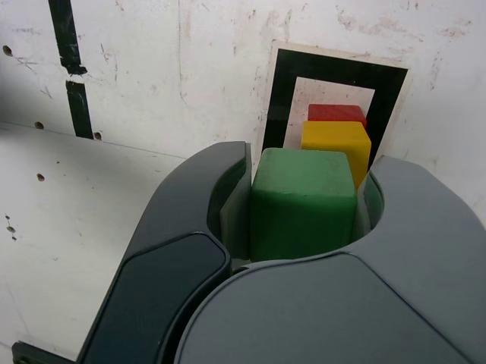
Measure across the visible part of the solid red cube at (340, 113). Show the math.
Physical size ≈ 4.2 cm
Endpoints: (308, 109), (366, 117)
Size in the image = √((366 - 308)² + (117 - 109)²) = 59 px
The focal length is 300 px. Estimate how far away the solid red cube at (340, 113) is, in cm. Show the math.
Distance = focal length · physical size / size in the image = 300 · 4.2 / 59 = 21.4 cm
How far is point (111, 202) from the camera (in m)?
0.342
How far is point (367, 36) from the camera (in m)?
0.210
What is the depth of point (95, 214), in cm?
35.7
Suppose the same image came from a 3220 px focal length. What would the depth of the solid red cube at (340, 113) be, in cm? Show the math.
Distance = focal length · physical size / size in the image = 3220 · 4.2 / 59 = 229.2 cm
